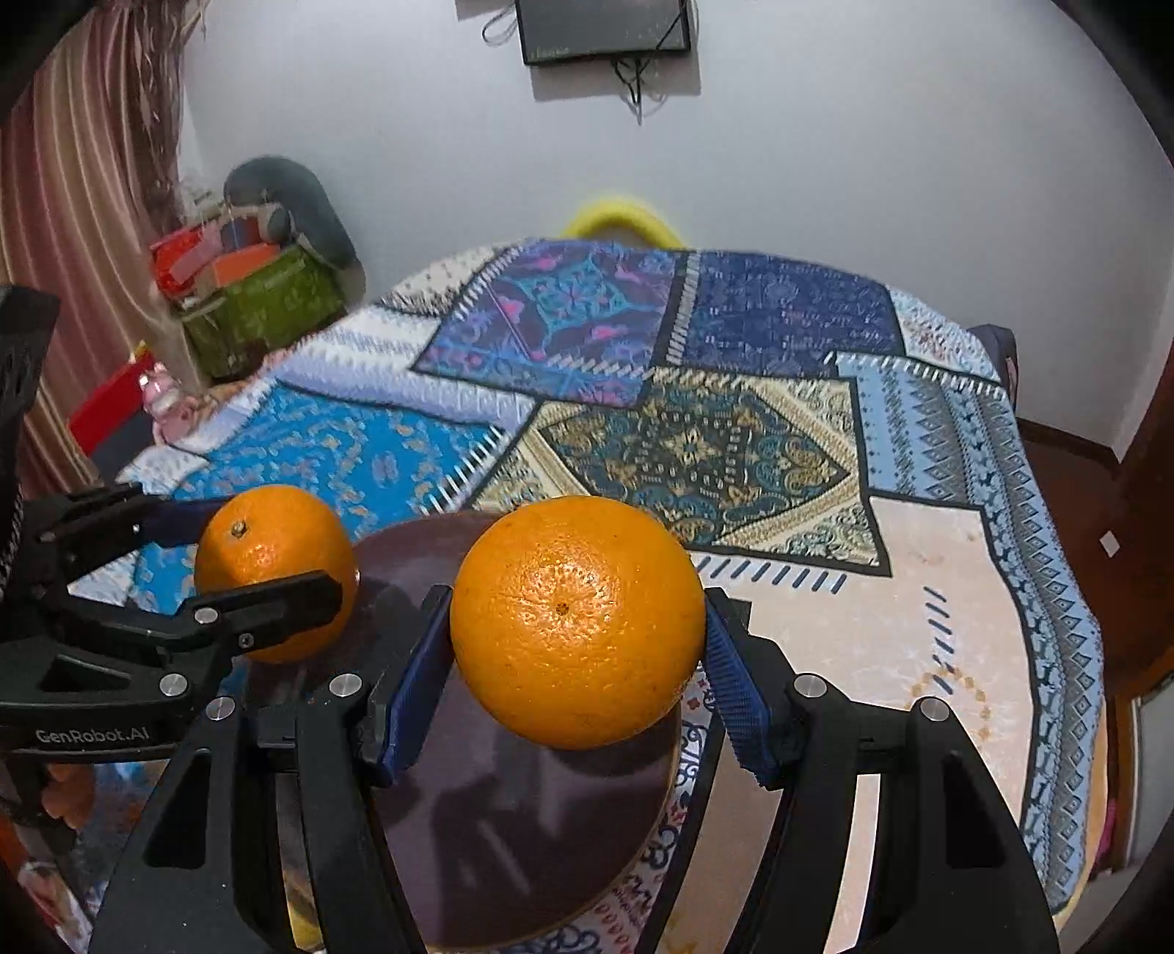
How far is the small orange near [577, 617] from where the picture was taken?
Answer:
89 mm
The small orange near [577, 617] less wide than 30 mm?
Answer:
No
